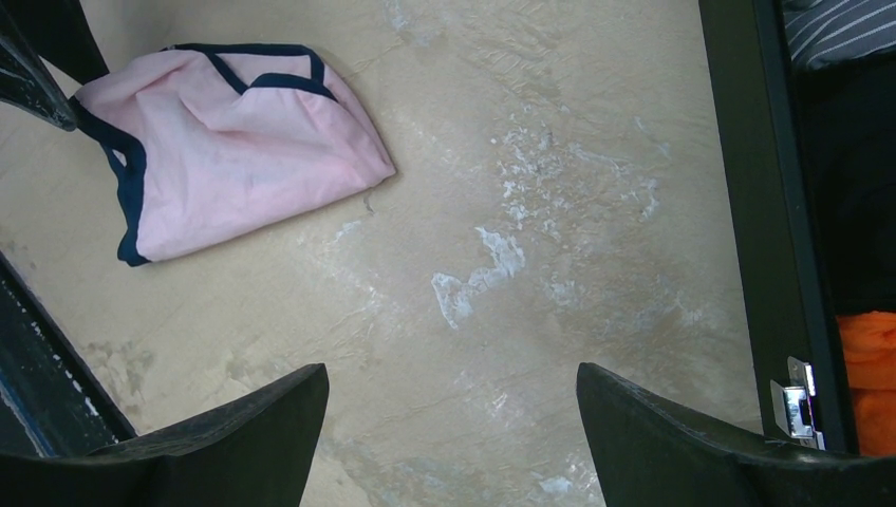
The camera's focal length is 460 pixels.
<question>For the orange cloth at x=869, y=327, what's the left/right correction for the gripper?</question>
<answer>Right by 140 mm.</answer>
<question>For the pink fabric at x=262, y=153, what's the left/right correction for the gripper?</question>
<answer>Left by 124 mm.</answer>
<question>For the grey-striped cloth at x=841, y=31, what's the left/right correction for the gripper?</question>
<answer>Right by 135 mm.</answer>
<question>At what distance from the camera does the orange cloth at x=869, y=327 appear?</question>
<answer>Approx. 151 mm.</answer>
<question>Would the pink fabric remain out ahead of the end effector after it moves 90 mm forward?</question>
<answer>Yep.</answer>
